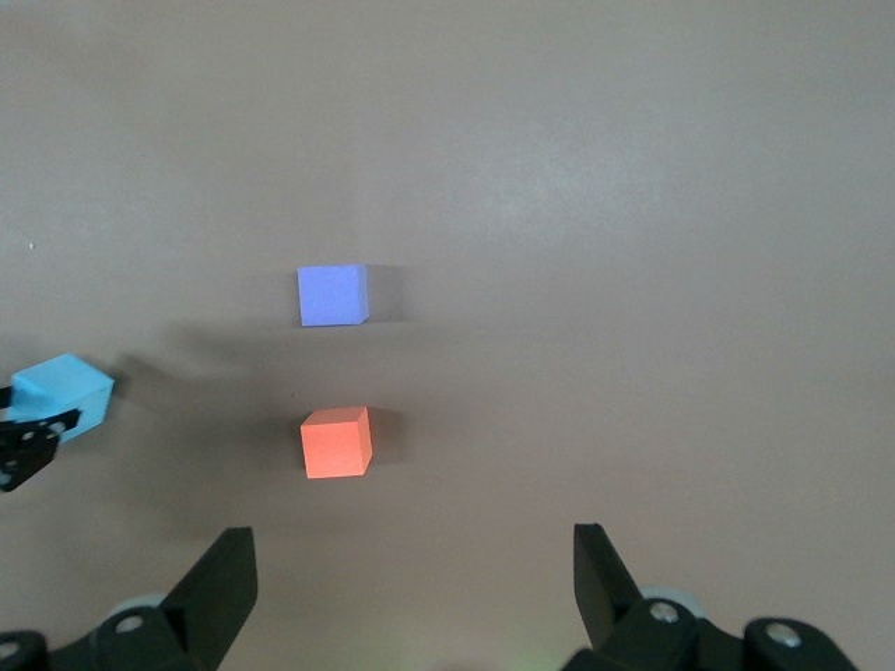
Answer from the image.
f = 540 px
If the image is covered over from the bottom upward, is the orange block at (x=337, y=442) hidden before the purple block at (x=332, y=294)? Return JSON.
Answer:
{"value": "yes"}
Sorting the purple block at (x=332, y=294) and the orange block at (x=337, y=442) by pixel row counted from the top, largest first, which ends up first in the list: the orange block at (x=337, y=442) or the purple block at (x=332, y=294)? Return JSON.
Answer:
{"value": "the orange block"}
